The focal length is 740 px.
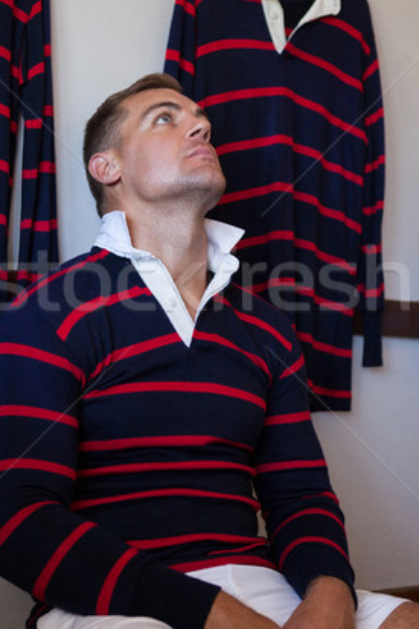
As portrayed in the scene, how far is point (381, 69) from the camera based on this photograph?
2.25 meters

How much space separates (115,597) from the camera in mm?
983

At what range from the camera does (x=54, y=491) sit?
1.08 meters

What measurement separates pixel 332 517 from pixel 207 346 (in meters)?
0.36

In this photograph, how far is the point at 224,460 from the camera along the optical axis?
1.27 meters

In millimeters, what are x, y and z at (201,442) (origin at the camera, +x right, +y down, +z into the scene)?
(-13, 212, 1236)

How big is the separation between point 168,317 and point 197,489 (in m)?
0.30

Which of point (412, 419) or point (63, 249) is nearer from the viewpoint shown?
point (63, 249)

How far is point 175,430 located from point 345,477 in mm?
1037

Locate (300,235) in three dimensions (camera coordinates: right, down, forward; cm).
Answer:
(24, -21, 194)

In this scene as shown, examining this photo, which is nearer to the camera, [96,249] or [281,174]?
[96,249]

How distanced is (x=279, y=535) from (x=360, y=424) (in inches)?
36.9

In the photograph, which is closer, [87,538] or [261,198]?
[87,538]

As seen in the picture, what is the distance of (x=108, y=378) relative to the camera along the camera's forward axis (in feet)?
3.97

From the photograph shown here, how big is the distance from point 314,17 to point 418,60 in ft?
1.74

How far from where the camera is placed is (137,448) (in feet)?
3.95

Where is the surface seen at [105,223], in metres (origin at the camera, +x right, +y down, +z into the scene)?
(-0.20, -0.18, 1.43)

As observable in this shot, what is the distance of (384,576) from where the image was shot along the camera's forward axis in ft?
7.14

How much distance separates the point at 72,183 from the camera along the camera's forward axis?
5.86ft

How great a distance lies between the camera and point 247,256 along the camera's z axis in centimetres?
188

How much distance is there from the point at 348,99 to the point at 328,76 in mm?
90

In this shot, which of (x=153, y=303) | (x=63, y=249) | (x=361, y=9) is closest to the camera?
(x=153, y=303)

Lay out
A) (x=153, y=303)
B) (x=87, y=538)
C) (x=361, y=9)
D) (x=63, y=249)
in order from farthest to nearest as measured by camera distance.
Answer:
1. (x=361, y=9)
2. (x=63, y=249)
3. (x=153, y=303)
4. (x=87, y=538)
